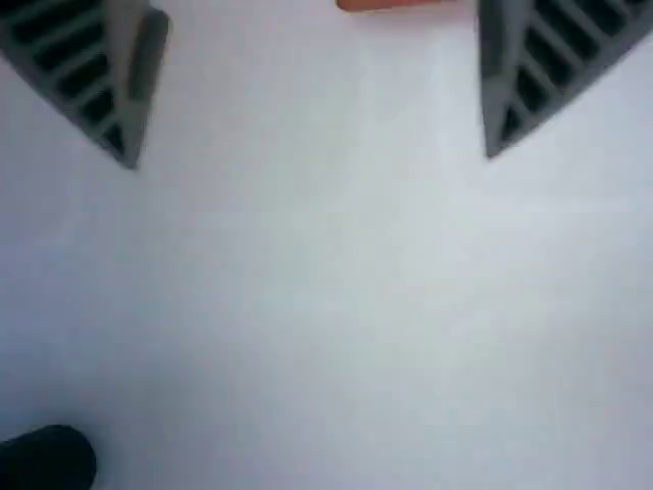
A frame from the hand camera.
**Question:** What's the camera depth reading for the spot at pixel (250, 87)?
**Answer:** About 198 mm from the camera.

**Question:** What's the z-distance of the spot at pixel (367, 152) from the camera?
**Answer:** 207 mm or so.

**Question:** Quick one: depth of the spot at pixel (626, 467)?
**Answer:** Somewhere near 239 mm.

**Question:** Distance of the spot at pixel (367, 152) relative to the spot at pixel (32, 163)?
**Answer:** ~140 mm

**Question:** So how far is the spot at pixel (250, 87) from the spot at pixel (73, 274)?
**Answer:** It's about 108 mm.

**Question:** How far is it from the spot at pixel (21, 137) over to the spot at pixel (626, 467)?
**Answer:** Around 326 mm, point to point.

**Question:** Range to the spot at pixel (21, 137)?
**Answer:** Depth: 188 mm.

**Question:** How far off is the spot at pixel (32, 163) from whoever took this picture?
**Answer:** Roughly 189 mm from the viewpoint.

